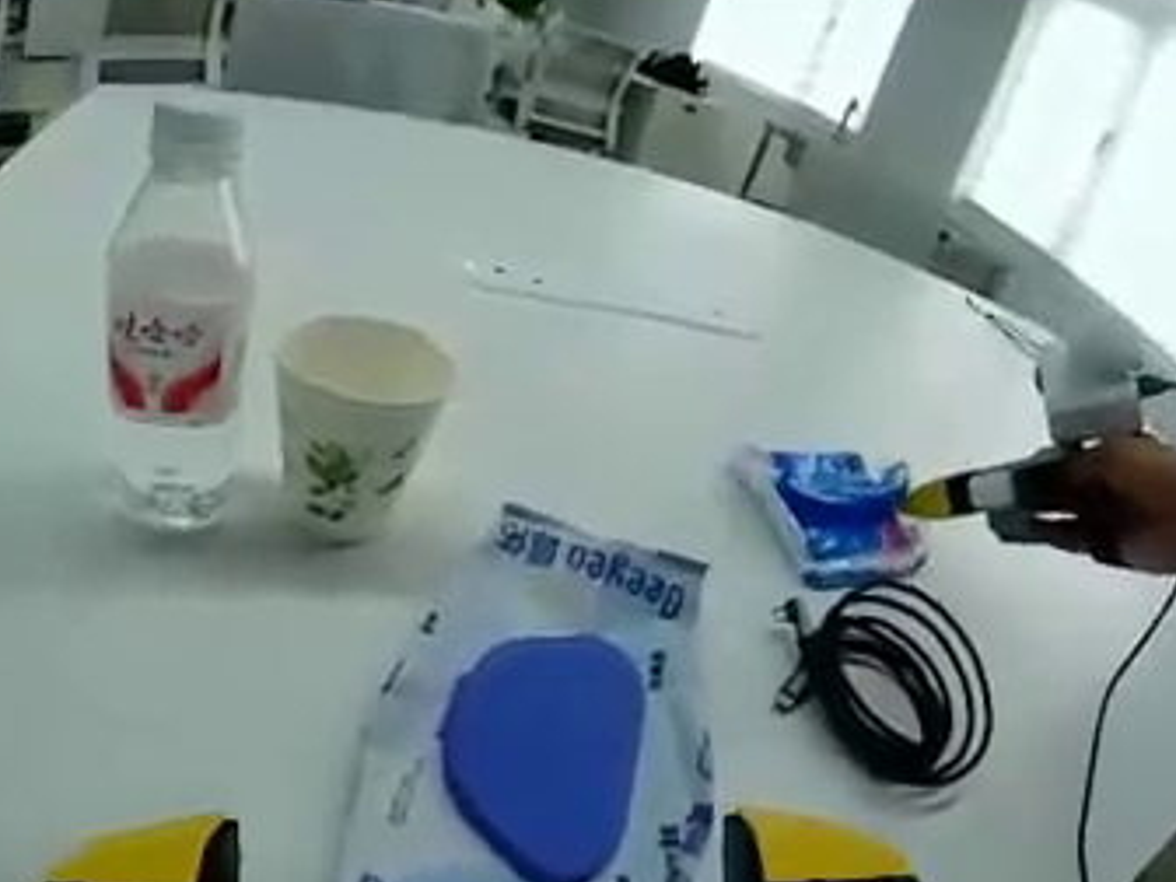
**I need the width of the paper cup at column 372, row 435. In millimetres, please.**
59

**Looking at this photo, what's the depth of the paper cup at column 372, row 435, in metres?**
0.280

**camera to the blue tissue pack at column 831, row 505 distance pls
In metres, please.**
0.419

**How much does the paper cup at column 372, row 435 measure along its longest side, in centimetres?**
9.3

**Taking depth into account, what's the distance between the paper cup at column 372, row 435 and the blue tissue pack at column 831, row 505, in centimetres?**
29.2

